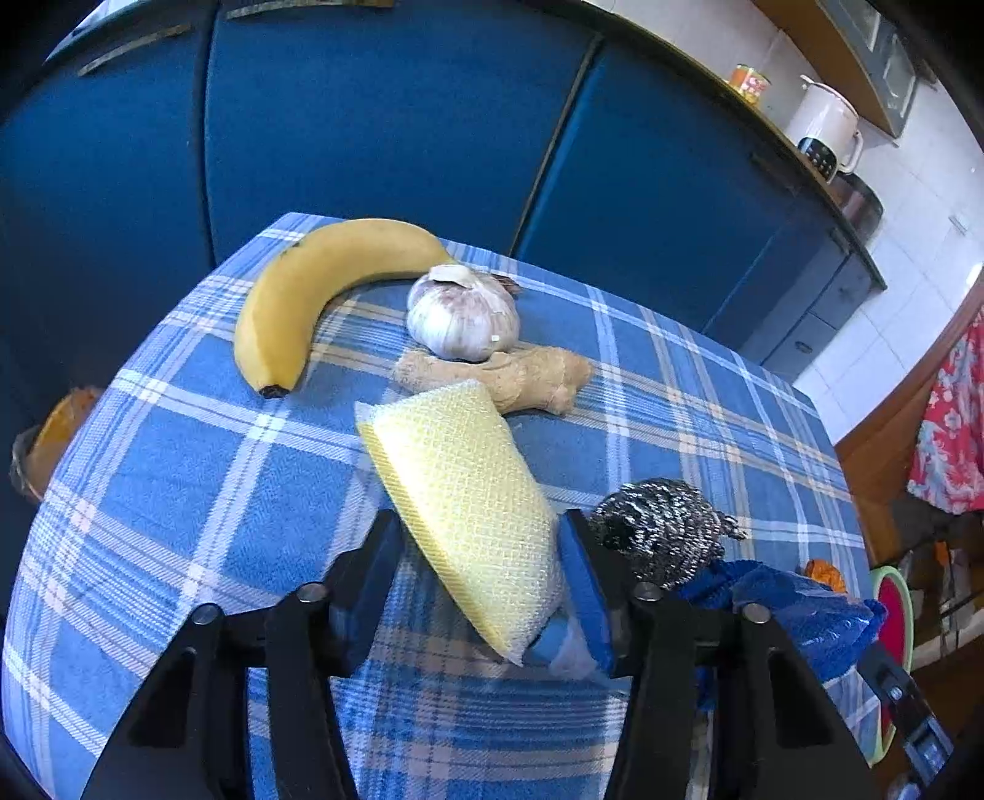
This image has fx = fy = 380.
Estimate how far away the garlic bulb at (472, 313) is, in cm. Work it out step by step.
Real size ≈ 5.1 cm
Endpoints: (408, 307), (517, 318)
Size in the image = √((517 - 408)² + (318 - 307)²) = 110 px
Distance from the camera = focal length × real size / size in the image = 380 × 5.1 / 110 = 17.6 cm
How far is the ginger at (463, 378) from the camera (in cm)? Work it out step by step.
Real size ≈ 9.0 cm
Endpoints: (393, 378), (588, 380)
Size in the image = √((588 - 393)² + (380 - 378)²) = 195 px
Distance from the camera = focal length × real size / size in the image = 380 × 9.0 / 195 = 17.5 cm
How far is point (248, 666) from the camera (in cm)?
6.0
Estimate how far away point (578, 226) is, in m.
0.433
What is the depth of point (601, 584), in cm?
8.0
